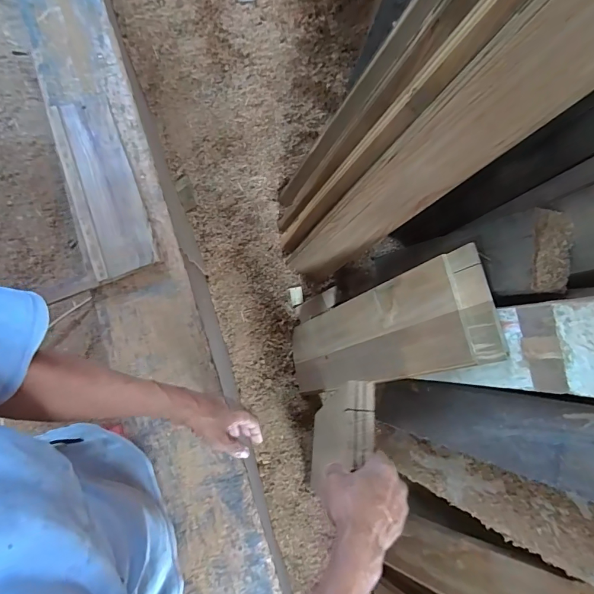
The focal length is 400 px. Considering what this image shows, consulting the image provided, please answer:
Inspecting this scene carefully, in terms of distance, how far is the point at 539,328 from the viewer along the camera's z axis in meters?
0.565

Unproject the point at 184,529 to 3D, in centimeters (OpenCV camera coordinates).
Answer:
(-18.3, 37.8, 65.6)

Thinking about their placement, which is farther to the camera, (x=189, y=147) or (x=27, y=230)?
(x=27, y=230)

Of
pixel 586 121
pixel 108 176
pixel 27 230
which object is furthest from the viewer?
pixel 27 230

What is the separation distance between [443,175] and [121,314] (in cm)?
59.8

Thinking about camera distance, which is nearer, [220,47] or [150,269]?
[150,269]

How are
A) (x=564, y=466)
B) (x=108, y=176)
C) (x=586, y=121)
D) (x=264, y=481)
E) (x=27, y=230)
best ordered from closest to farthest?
(x=564, y=466) < (x=586, y=121) < (x=108, y=176) < (x=264, y=481) < (x=27, y=230)

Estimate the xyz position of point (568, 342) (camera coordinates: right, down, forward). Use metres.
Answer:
(0.357, 0.060, 0.529)

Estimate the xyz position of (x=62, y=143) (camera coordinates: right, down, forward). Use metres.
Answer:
(-0.462, -0.303, 0.794)

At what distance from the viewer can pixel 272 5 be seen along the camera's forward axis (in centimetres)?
103.3

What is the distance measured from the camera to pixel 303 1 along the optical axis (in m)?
1.004

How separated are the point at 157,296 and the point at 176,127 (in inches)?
24.56

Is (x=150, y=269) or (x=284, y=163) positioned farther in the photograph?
(x=284, y=163)

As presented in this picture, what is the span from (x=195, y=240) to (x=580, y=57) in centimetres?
91.9

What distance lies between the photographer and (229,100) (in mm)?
1112

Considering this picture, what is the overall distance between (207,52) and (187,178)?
0.367 metres

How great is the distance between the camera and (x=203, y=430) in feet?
1.820

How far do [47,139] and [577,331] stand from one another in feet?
5.798

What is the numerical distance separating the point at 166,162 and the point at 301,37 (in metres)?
0.494

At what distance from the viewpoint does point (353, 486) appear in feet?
1.425

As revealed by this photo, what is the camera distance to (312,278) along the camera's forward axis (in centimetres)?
113.5

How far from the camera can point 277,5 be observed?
3.371 feet

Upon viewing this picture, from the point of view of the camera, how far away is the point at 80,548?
1.068ft
